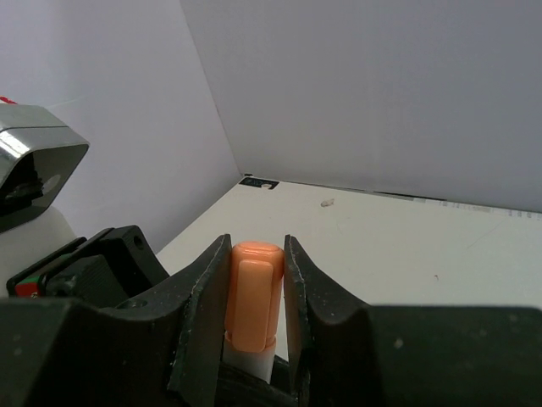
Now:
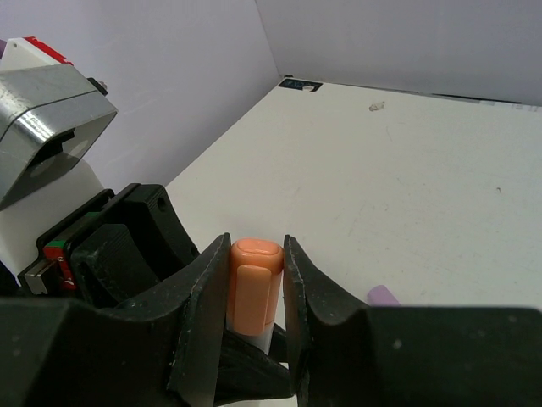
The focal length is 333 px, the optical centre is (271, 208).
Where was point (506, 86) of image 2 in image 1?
[433, 187]
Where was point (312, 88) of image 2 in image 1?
[270, 186]
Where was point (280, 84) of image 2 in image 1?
[241, 182]
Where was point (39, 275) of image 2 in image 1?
moved
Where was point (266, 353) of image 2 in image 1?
moved
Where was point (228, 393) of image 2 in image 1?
moved
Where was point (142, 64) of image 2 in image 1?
[112, 164]
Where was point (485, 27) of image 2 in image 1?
[408, 141]
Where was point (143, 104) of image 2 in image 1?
[110, 200]
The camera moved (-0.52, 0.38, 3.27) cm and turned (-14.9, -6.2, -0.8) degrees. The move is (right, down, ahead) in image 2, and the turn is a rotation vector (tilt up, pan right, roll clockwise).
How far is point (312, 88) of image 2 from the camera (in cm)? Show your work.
In image 1: (270, 186)
Lens distortion: small
With the camera's turn undone = (270, 186) rotated by (14.9, 6.2, 0.8) degrees = (308, 95)
Parallax in y = 95 - 88 = 7 px, too small to triangulate
Estimated depth: about 70.2 cm
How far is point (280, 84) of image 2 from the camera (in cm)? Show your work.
In image 1: (241, 182)
Lens distortion: small
With the camera's turn undone = (241, 182) rotated by (14.9, 6.2, 0.8) degrees = (278, 91)
Parallax in y = 91 - 84 = 7 px, too small to triangulate
Estimated depth: about 75.5 cm
